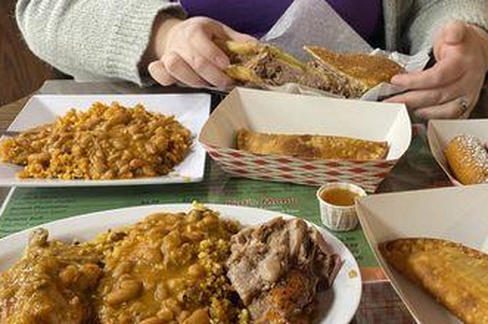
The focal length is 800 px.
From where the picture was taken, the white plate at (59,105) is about 28.1 in away.
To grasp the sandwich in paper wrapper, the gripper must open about 3.4 in.
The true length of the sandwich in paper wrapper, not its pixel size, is 7.4 in.
